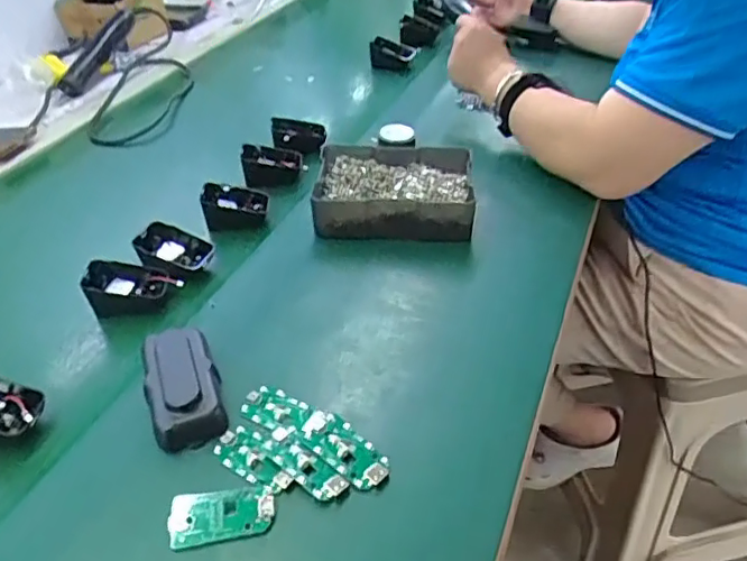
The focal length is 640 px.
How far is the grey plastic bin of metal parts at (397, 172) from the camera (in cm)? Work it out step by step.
Edges: (311, 193), (475, 197)
Physical span ≈ 17.0 cm
Span in the image = √((475 - 311)² + (197 - 193)²) = 164 px
Distance = focal length × physical span / span in the image = 640 × 17.0 / 164 = 66.3 cm
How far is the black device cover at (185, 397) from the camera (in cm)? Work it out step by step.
Edges: (169, 329), (196, 447)
Physical span ≈ 9.0 cm
Span in the image = √((196 - 169)² + (447 - 329)²) = 121 px
Distance = focal length × physical span / span in the image = 640 × 9.0 / 121 = 47.6 cm
